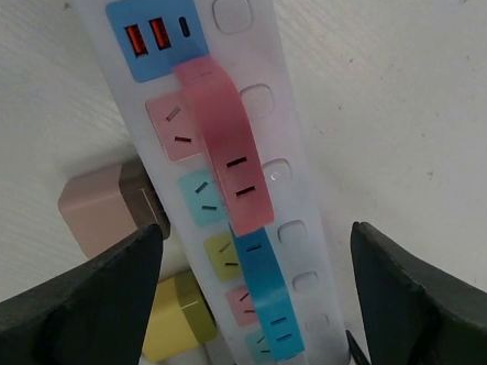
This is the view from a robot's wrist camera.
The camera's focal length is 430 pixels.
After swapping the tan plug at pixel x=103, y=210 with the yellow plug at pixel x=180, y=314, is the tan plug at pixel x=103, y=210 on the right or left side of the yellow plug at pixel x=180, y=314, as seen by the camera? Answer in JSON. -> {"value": "right"}
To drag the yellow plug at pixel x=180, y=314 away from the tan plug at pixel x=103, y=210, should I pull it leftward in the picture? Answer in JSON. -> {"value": "no"}
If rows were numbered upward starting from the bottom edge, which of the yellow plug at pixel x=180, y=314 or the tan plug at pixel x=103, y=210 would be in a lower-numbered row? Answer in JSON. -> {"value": "the yellow plug"}
